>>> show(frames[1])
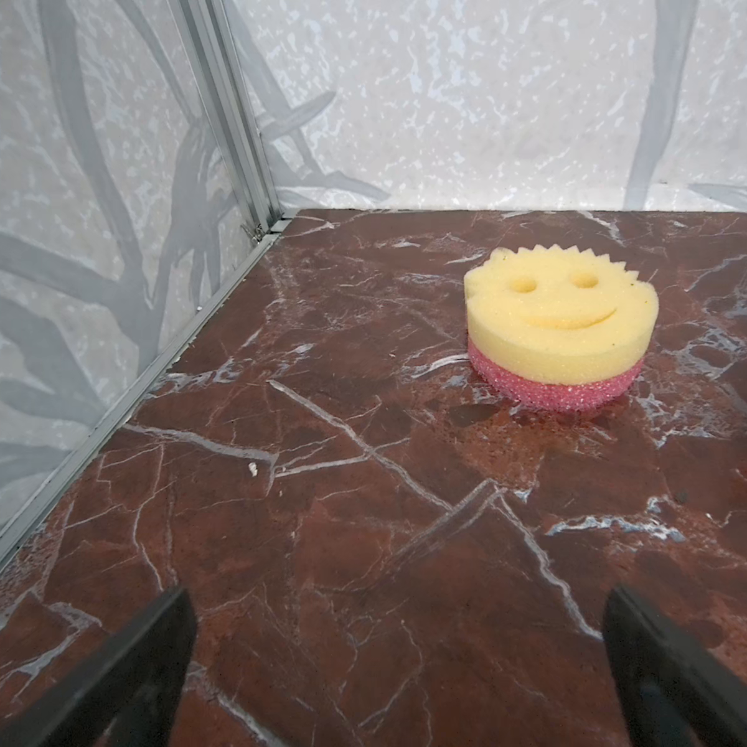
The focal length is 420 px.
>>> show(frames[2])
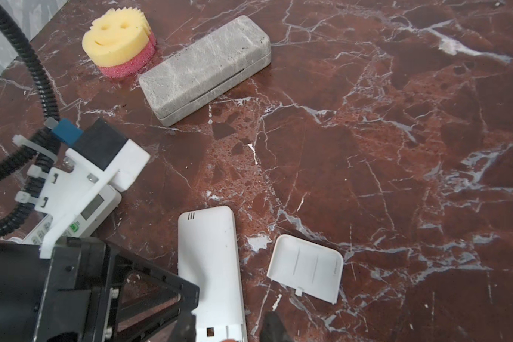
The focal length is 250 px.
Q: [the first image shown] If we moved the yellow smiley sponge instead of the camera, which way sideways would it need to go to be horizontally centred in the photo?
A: left
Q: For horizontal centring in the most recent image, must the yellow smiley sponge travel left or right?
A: right
